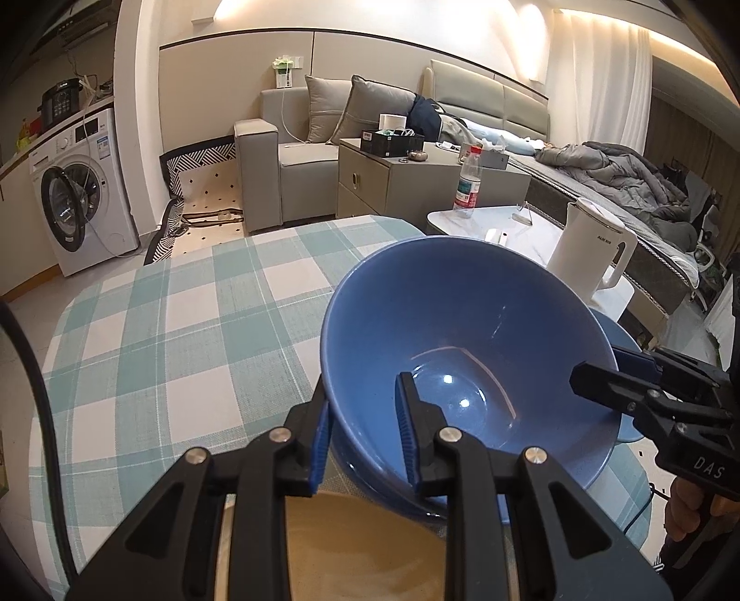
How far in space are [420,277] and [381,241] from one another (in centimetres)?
30.6

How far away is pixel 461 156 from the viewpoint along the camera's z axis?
87.4 centimetres

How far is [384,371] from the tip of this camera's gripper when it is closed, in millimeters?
38

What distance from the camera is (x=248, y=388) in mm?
250

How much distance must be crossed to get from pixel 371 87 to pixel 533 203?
3.664ft

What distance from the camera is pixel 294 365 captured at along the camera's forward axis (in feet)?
0.91

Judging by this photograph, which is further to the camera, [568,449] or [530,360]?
[530,360]

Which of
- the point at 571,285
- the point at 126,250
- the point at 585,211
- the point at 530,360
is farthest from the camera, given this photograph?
the point at 126,250

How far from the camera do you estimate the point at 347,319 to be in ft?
0.46

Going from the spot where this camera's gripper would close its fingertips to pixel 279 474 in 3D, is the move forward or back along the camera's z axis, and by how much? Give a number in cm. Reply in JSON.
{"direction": "back", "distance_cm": 6.6}

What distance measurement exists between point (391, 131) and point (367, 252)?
24.04 inches

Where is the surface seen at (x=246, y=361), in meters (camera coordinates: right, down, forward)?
(-0.127, 0.057, 0.274)

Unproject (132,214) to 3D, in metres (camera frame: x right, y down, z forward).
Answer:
(-1.270, -0.502, 1.079)

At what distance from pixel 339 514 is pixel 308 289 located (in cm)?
27.3

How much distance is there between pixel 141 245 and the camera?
1.20 meters

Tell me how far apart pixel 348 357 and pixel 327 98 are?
177.7 cm

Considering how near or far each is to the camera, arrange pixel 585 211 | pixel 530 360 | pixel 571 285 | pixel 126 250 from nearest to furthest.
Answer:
pixel 530 360
pixel 585 211
pixel 571 285
pixel 126 250

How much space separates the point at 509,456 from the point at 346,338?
92 mm

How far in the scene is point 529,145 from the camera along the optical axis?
6.263ft

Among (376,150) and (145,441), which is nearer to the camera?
(145,441)

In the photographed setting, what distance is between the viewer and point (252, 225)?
1287 millimetres

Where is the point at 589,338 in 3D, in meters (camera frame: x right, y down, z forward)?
(0.141, 0.020, 0.139)

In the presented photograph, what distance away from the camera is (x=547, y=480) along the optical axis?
0.05 metres

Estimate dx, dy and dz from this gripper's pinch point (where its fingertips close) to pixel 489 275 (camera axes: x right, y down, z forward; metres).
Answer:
(0.086, -0.057, 0.055)

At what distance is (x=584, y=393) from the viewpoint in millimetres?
111

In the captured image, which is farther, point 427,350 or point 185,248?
point 185,248

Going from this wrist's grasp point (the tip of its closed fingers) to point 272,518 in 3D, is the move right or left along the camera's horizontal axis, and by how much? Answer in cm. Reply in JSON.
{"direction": "left", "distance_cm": 2.1}
